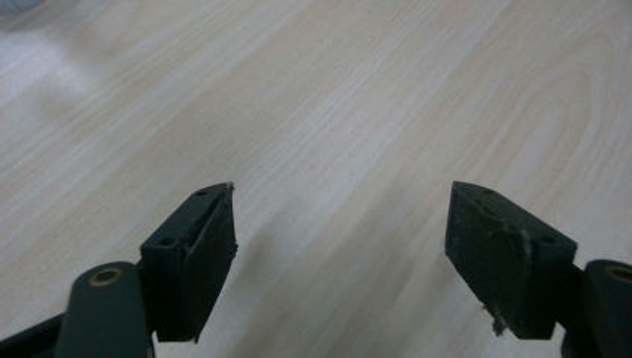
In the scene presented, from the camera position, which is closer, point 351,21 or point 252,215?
point 252,215

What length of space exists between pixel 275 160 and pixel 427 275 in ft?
0.236

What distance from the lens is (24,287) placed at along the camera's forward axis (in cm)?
11.2

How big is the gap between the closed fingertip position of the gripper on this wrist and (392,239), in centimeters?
2.4

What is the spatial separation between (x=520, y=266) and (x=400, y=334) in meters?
0.054

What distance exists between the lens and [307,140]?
13.5cm

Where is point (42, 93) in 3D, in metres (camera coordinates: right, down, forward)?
(-0.124, -0.039, 0.146)

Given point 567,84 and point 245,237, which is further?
point 567,84

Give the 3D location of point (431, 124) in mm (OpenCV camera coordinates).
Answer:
(50, -24, 139)

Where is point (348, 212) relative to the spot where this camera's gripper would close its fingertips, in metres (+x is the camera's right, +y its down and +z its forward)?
(0.002, 0.005, 0.009)

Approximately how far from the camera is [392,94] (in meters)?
0.145

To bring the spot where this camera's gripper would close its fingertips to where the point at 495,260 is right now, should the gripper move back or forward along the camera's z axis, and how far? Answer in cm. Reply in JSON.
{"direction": "back", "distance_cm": 4.0}

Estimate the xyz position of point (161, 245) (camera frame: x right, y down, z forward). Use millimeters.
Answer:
(-31, 13, 66)

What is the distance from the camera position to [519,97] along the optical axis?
0.145 m

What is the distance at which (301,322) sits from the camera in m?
0.107

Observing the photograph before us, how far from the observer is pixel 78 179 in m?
0.128

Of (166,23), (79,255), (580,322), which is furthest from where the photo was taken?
(166,23)

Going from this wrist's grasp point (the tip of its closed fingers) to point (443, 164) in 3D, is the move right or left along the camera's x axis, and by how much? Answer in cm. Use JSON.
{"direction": "right", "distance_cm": 4.2}

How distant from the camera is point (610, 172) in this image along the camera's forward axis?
130 mm

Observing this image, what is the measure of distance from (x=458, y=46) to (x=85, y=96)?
0.176m

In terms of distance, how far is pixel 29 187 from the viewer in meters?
0.127

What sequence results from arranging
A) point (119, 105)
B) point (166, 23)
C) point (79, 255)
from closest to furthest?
1. point (79, 255)
2. point (119, 105)
3. point (166, 23)

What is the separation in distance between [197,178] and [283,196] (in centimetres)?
3.6

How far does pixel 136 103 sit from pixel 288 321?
0.113 metres

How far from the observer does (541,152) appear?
13.3 centimetres

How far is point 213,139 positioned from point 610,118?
6.76 inches

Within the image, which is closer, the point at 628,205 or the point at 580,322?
the point at 580,322
